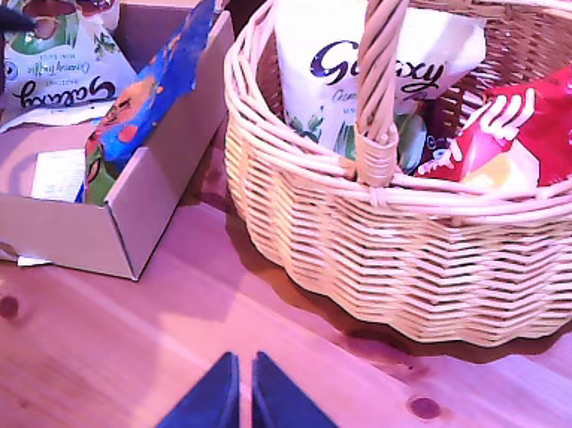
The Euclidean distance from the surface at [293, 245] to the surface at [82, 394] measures 14 cm.
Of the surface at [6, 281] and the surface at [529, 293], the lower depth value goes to the surface at [529, 293].
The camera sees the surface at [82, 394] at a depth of 36 cm.
